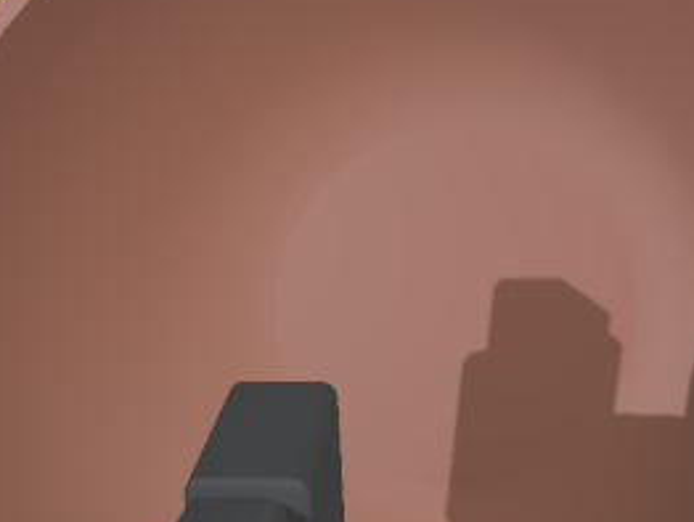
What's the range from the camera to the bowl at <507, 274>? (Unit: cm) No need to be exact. 18
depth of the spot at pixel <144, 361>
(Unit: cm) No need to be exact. 18
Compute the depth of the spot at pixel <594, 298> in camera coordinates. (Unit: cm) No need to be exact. 18
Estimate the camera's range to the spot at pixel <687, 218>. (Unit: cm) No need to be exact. 17
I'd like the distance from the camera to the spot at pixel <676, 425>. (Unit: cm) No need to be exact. 18
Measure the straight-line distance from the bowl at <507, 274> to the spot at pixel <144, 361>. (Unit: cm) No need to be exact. 6
